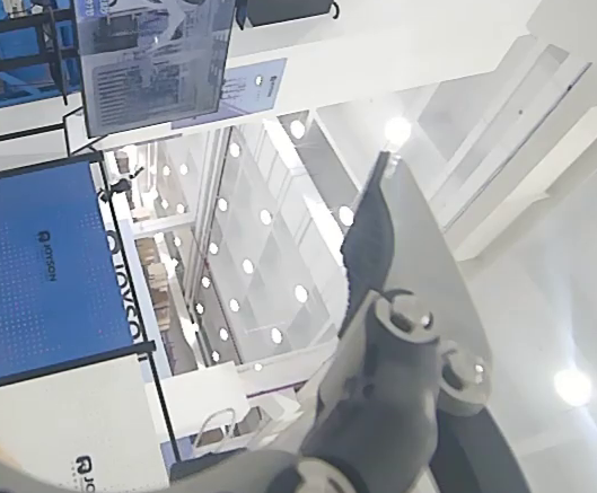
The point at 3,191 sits 357 centimetres from the camera.
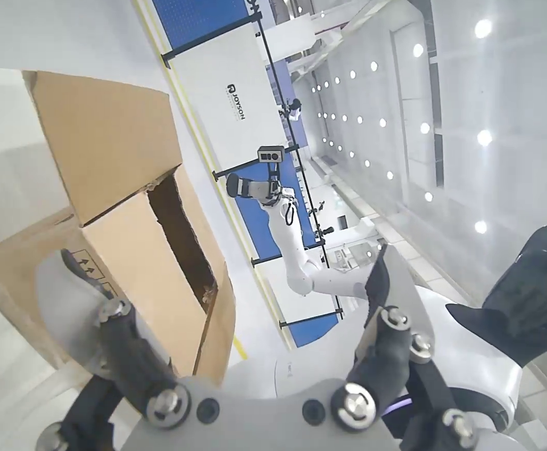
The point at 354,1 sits 535 centimetres from the camera.
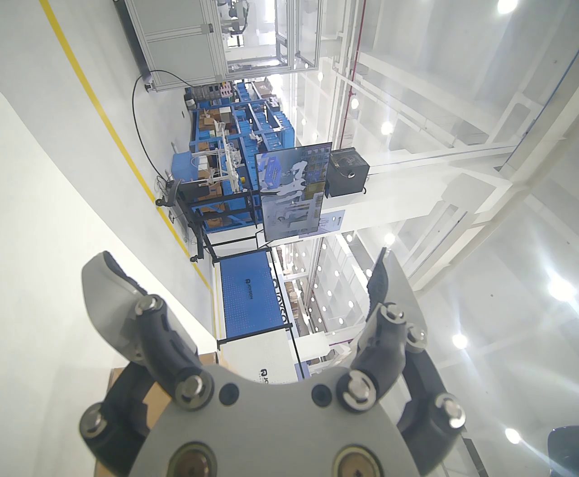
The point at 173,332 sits 8 centimetres from the camera.
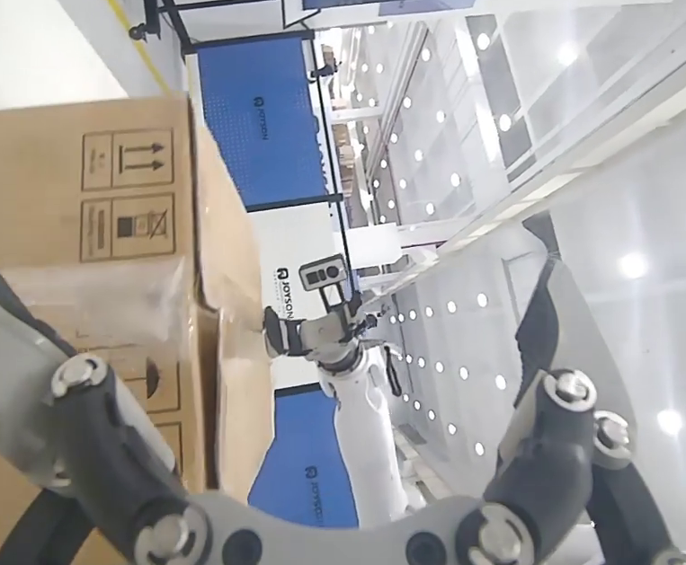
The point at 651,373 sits 498 centimetres from the camera.
